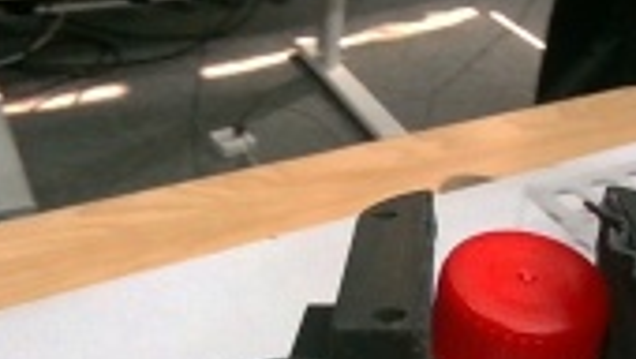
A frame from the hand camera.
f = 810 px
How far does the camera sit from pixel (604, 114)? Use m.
About 0.642 m
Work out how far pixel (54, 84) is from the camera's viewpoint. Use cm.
About 188.1 cm
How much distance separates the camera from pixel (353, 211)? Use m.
About 0.513 m
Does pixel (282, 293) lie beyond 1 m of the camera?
Nope
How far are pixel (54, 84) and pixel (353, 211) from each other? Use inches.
About 59.2 in
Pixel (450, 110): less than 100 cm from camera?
Nope
